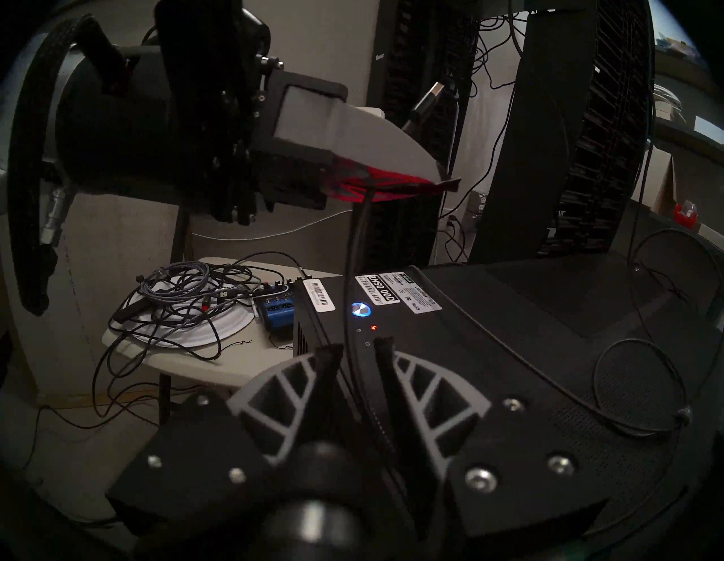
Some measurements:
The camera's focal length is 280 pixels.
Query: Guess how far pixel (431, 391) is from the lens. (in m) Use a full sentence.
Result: The camera sees pixel (431, 391) at a depth of 0.082 meters.
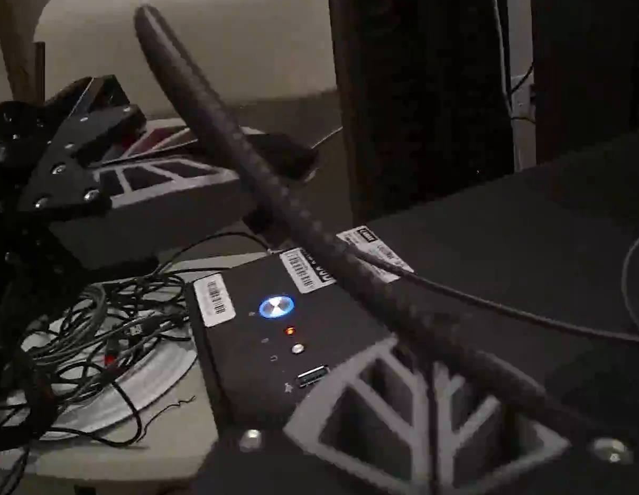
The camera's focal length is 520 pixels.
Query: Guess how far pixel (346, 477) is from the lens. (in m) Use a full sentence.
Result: The camera sees pixel (346, 477) at a depth of 0.074 meters.
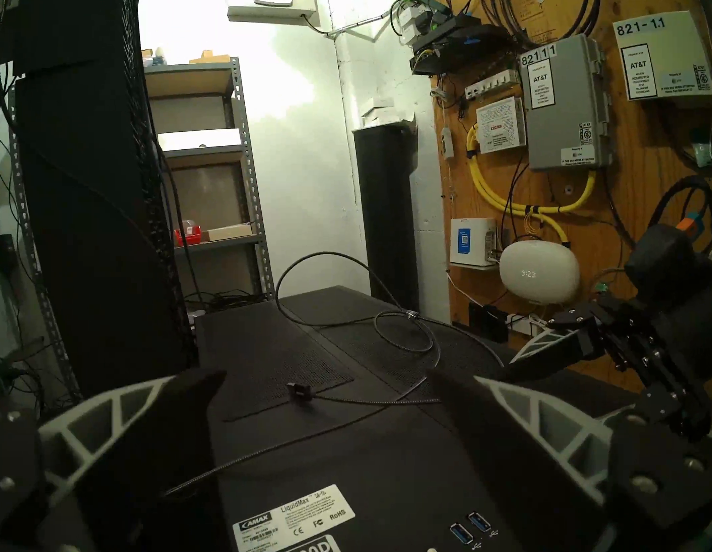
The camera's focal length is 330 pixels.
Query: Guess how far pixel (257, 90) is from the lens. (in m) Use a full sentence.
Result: The camera sees pixel (257, 90) at a depth of 1.595 meters.
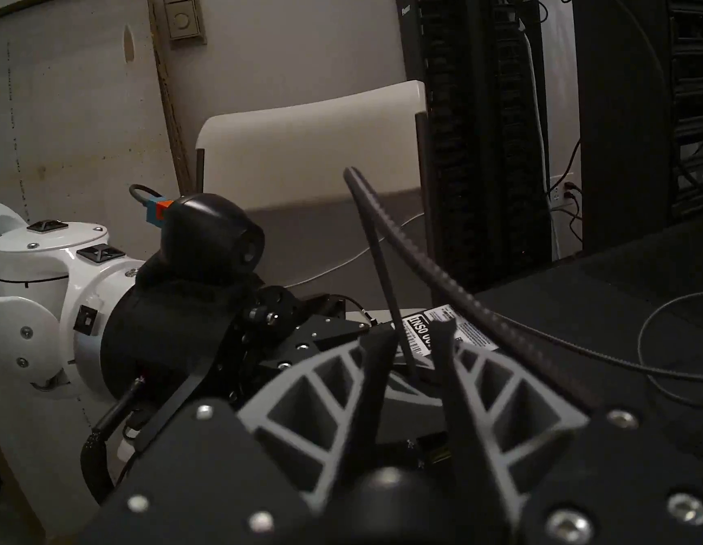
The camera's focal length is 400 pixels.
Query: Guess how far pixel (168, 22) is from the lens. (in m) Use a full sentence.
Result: The camera sees pixel (168, 22) at a depth of 0.841 meters.
